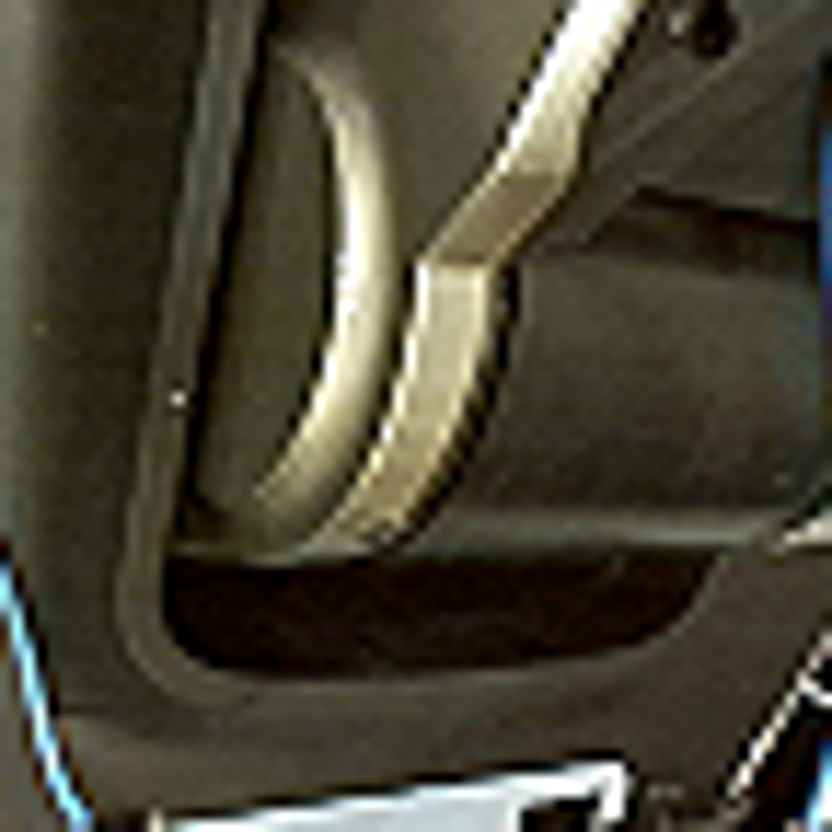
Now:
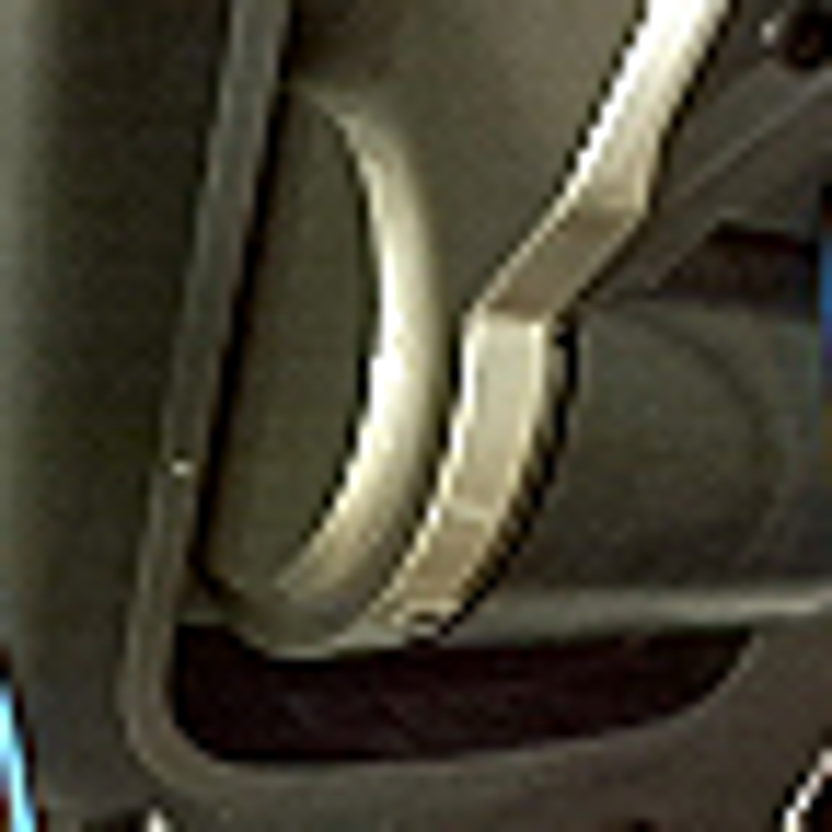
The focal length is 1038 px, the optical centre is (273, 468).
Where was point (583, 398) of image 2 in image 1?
[524, 334]
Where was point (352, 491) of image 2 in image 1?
[316, 416]
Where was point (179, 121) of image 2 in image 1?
[168, 89]
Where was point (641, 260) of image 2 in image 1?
[572, 217]
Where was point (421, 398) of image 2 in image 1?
[378, 332]
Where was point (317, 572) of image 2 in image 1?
[283, 489]
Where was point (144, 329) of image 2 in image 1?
[138, 277]
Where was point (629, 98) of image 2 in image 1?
[558, 75]
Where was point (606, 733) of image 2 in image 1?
[569, 661]
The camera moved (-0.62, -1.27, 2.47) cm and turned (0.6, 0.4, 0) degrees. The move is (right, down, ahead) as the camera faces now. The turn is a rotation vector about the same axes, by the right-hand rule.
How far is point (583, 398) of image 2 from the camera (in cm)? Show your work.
Same point in image 1: (524, 334)
Lens distortion: small
Without the rotation = (524, 334) rotated by (-0.6, -0.4, 0) degrees = (516, 345)
Parallax in x = 516 − 583 = -67 px
Pixels from centre = 516 − 273 = 243 px
Depth = (focal length × move right − pixels from centre × move ahead) / parallax = (1038 × (-0.62) − 243 × 2.47) / (-67) = (-643.56 − 600.21) / (-67) = -1243.77 / (-67) = 18.6 cm
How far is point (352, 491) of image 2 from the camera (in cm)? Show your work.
Same point in image 1: (316, 416)
Lens distortion: small
Without the rotation = (316, 416) rotated by (-0.6, -0.4, 0) degrees = (309, 427)
Parallax in y = 427 − 491 = -64 px
Pixels from centre = 427 − 468 = -41 px
Depth = (focal length × move down − pixels from centre × move ahead) / parallax = (1038 × (-1.27) − (-41) × 2.47) / (-64) = (-1318.26 − (-101.27)) / (-64) = -1216.99 / (-64) = 19.0 cm
